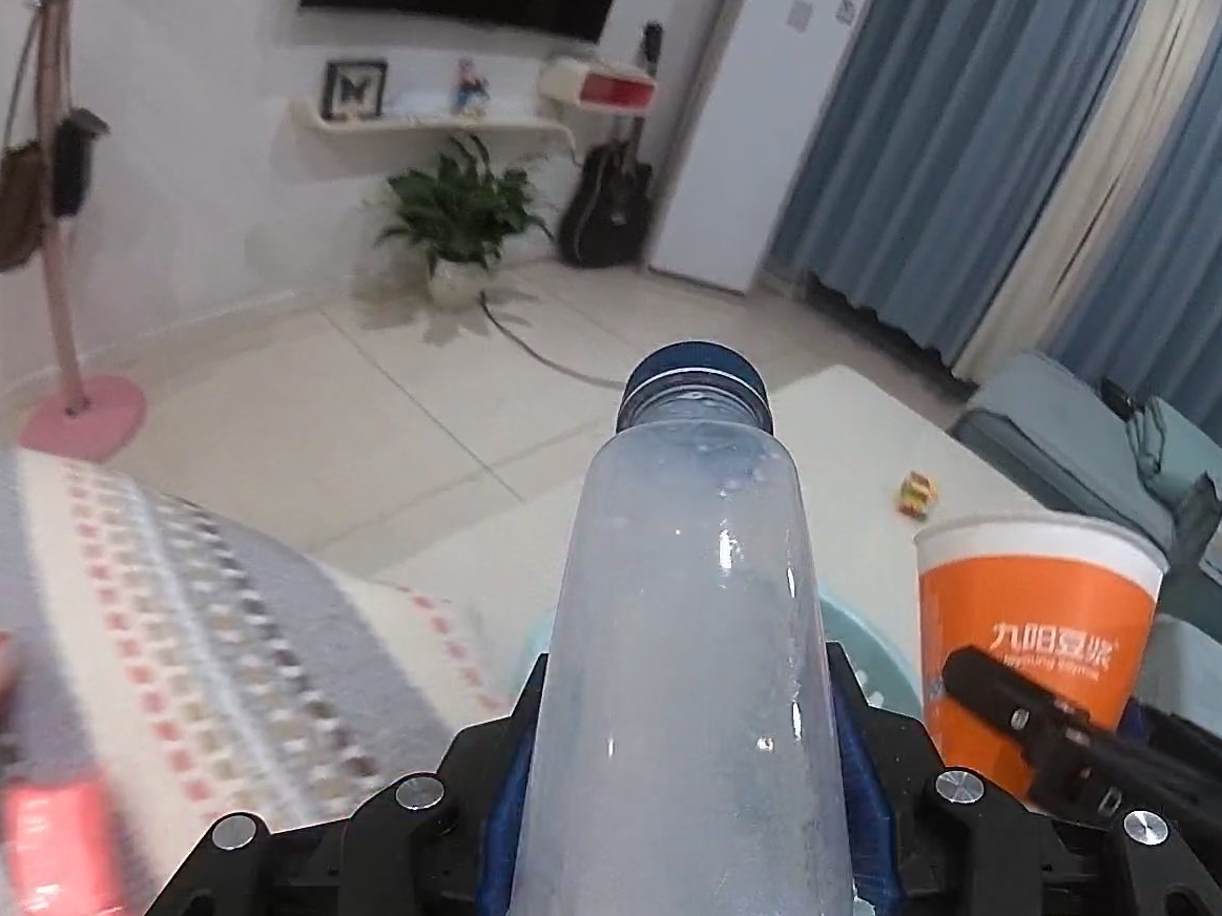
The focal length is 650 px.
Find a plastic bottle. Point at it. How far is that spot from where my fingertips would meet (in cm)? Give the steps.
Where the fingertips would meet: pixel (694, 675), depth ≈ 13.1 cm
Plastic bottle: pixel (683, 735), depth ≈ 8.4 cm
Ahead = object depth - fingertip depth = 8.4 - 13.1 = -4.7 cm
Right of the fingertips ≈ -0.1 cm
Down from the fingertips ≈ -0.4 cm
Total distance = √(ahead² + right² + down²) = √((-4.7)² + (-0.1)² + (-0.4)²) = 4.7 cm
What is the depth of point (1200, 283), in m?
1.754
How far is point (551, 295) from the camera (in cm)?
215.7
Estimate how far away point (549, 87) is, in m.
1.789
